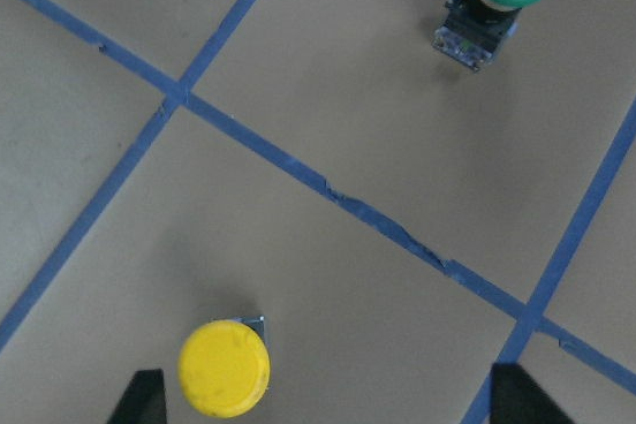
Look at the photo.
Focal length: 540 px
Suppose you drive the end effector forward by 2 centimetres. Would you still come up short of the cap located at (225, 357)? yes
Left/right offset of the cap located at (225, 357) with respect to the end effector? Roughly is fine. left by 4 centimetres
